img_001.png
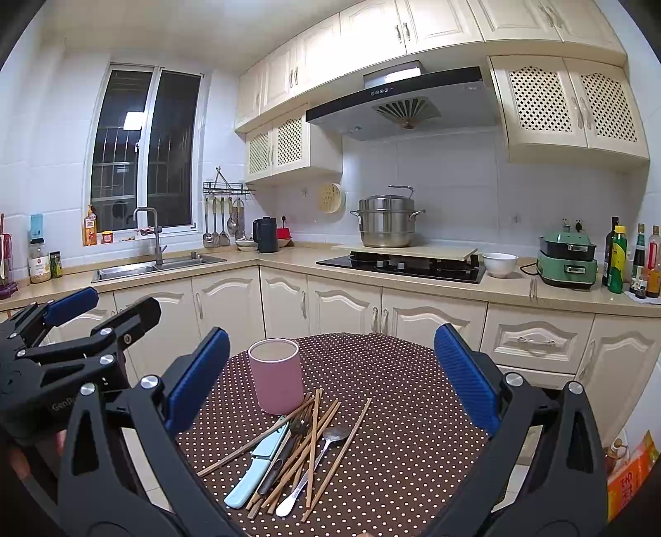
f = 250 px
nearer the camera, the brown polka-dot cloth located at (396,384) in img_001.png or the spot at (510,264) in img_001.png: The brown polka-dot cloth located at (396,384) in img_001.png.
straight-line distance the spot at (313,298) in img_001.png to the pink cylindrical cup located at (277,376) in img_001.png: 829 mm.
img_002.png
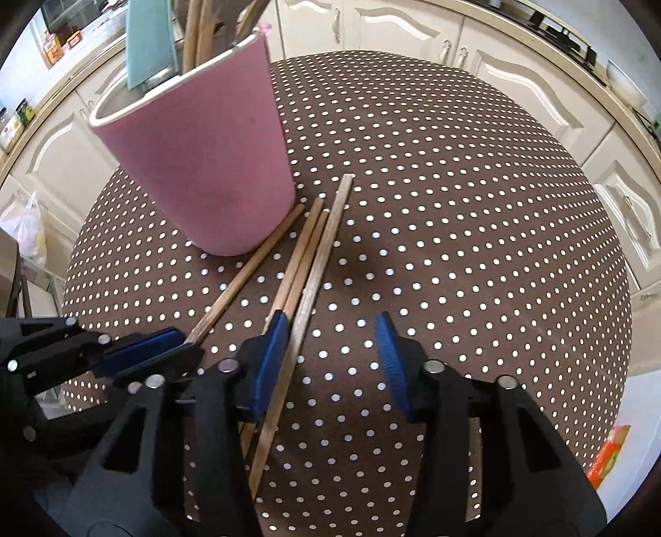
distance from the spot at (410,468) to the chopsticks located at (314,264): 126 mm.
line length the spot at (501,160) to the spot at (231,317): 234 mm.
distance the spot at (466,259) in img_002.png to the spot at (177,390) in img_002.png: 158 mm.
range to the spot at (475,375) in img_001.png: 78 mm.
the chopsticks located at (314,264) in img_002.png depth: 138 mm.
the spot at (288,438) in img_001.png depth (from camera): 288 mm.
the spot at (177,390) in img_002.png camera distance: 67 mm.
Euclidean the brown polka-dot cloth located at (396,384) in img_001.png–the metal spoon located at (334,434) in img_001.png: 172 mm.
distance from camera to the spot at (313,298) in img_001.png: 1175 mm.
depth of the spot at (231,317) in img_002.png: 130 mm.
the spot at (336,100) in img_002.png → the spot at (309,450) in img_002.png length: 257 mm.
